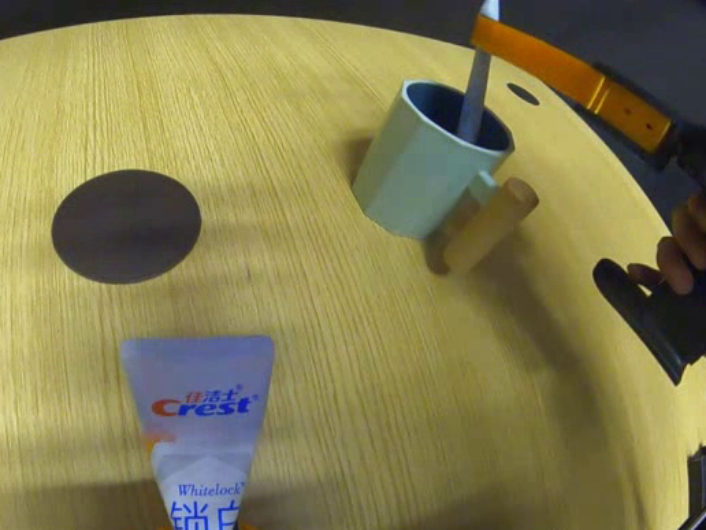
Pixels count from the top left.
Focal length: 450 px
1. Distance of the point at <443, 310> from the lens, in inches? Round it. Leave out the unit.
9
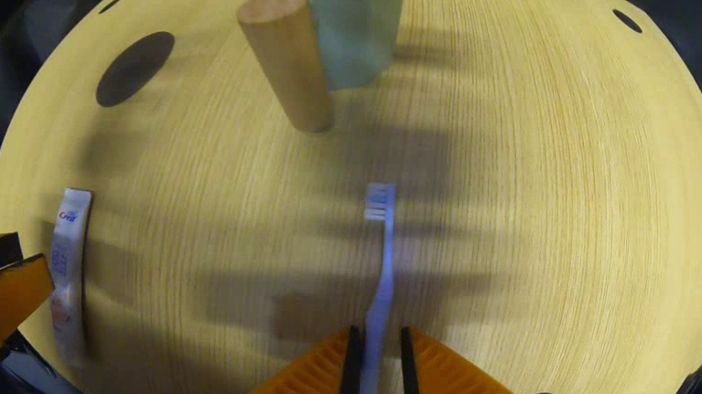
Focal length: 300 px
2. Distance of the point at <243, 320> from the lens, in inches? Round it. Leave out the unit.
5
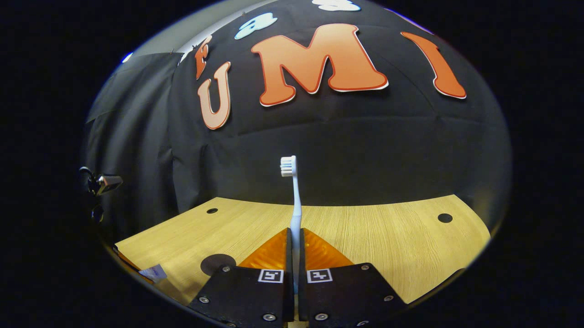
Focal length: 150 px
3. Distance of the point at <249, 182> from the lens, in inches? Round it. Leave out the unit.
22
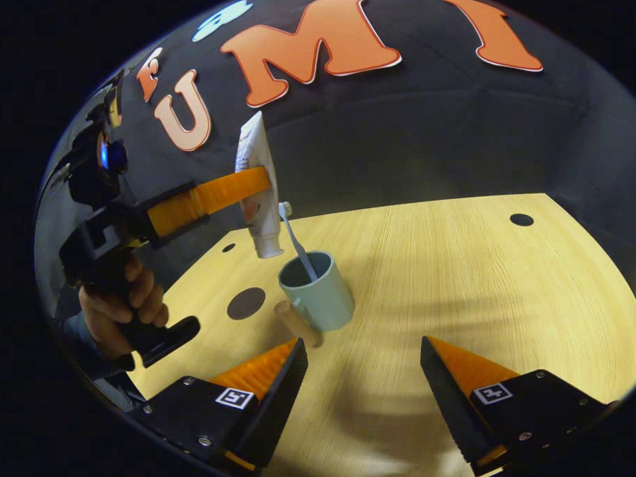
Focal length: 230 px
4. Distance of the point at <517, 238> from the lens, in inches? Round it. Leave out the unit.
12
